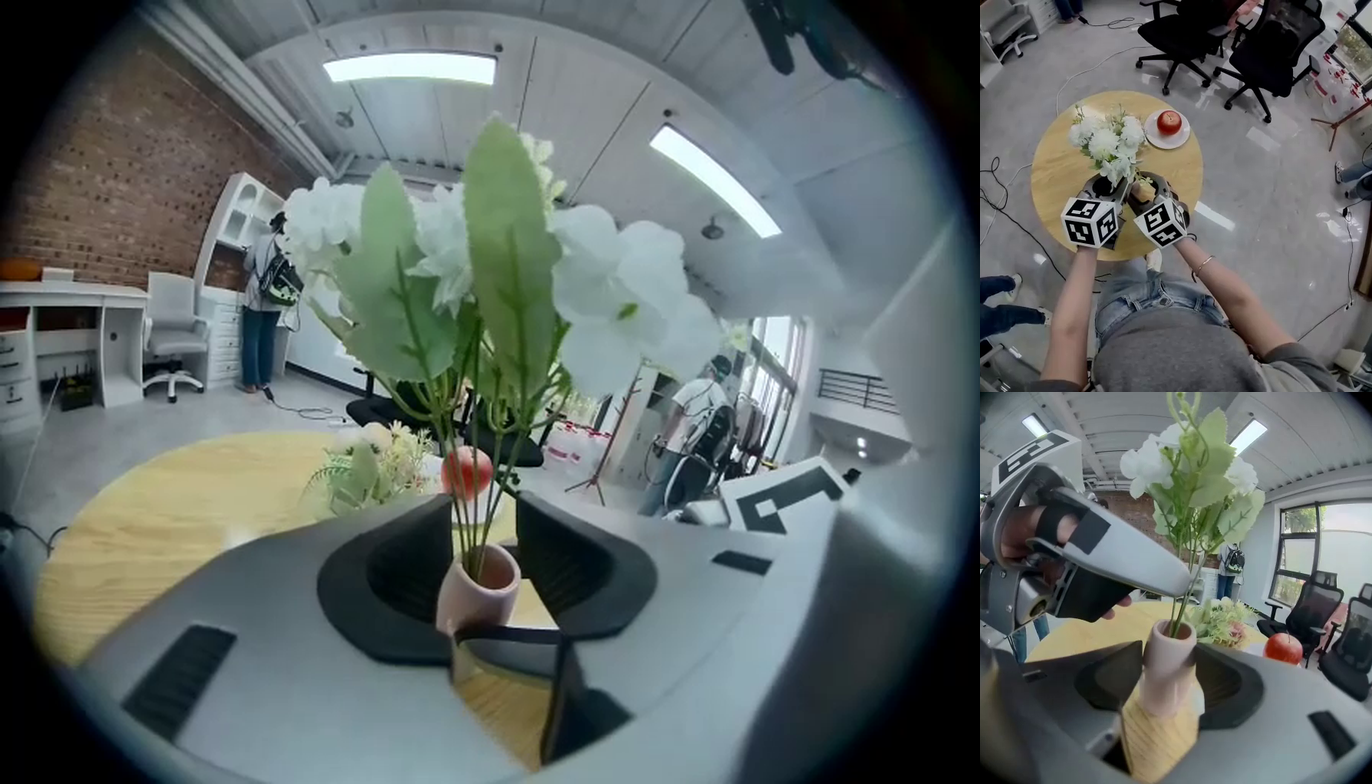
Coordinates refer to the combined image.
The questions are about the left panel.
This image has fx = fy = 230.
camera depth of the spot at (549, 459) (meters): 2.23
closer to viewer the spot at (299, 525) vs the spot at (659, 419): spot at (299, 525)
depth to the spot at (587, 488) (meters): 2.07
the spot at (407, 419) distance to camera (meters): 1.29
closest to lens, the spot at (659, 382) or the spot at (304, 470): spot at (304, 470)
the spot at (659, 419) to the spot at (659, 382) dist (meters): 0.45
